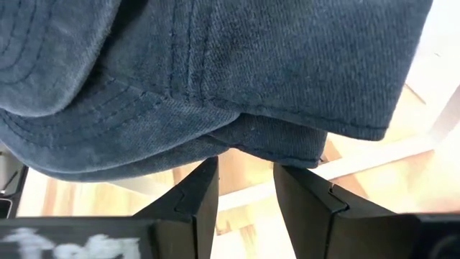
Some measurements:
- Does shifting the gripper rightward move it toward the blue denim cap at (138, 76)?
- nope
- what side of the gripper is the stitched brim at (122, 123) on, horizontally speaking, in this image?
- left
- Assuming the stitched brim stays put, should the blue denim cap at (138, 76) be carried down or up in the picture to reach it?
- down
